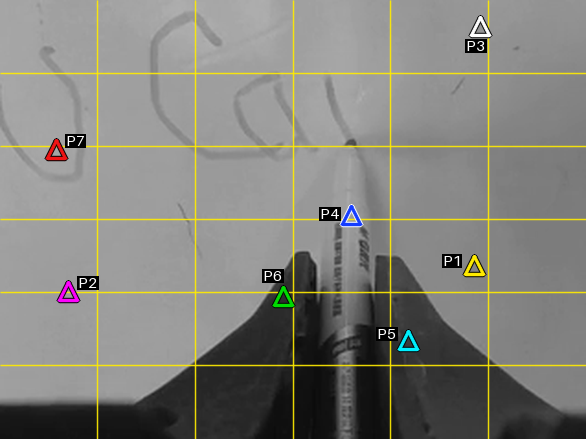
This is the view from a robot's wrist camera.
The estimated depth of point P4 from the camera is 17 centimetres.
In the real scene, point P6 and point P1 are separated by 11 centimetres, point to point.
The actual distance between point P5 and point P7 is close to 15 centimetres.
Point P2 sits 26 centimetres from the camera.
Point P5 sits 10 centimetres from the camera.
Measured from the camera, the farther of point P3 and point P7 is point P7.
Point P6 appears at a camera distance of 12 centimetres.
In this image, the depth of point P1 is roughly 22 centimetres.
